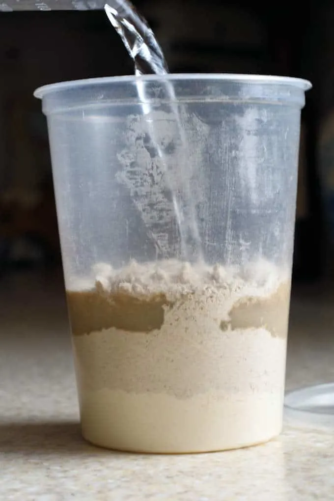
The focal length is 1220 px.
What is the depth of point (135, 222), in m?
0.48
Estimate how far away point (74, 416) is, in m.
0.56
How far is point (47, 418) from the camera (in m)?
0.56
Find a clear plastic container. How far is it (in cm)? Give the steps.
Location: (177, 252)
Endpoints: (171, 74), (182, 450)
Span in the image = sqrt((182 - 171)^2 + (450 - 74)^2) = 376 px
Physical span: about 14.9 cm
Distance from the camera = focal length * physical span / span in the image = 1220 * 14.9 / 376 = 48.3 cm
